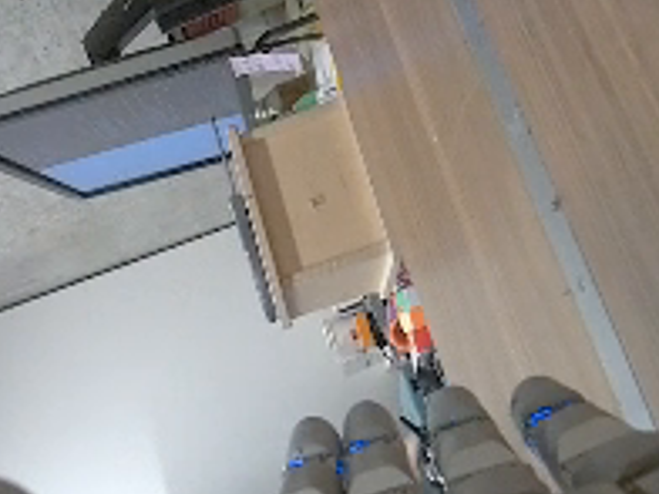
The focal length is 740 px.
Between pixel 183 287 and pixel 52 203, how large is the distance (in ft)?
2.008

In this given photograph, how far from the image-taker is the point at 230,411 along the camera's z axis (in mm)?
2317

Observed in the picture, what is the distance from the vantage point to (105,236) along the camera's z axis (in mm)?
2260

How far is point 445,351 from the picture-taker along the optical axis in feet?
1.566

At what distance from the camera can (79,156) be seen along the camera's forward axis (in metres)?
1.073

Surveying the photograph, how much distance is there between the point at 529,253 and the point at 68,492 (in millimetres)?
2204

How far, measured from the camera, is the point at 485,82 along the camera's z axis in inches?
11.59

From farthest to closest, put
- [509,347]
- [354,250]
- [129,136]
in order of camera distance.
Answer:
[129,136]
[354,250]
[509,347]

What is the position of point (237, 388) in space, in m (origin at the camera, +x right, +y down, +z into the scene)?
(-0.303, 0.417, 2.345)

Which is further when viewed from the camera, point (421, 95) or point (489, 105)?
point (421, 95)

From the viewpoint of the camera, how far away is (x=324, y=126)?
2.166 feet

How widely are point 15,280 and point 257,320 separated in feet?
2.613

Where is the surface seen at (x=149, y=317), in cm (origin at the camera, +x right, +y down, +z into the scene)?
(-60.6, 21.6, 241.6)

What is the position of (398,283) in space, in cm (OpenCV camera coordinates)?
(5.4, 3.3, 68.1)

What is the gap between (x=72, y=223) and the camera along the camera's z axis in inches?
82.76

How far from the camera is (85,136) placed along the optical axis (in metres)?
0.991

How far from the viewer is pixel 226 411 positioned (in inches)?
91.19

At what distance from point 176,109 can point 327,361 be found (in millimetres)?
1507

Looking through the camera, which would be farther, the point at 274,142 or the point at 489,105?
the point at 274,142

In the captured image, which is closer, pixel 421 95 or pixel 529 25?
pixel 529 25

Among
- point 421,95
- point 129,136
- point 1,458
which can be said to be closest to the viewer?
point 421,95

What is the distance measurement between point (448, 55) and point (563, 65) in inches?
3.87

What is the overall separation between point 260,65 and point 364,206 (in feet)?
1.026
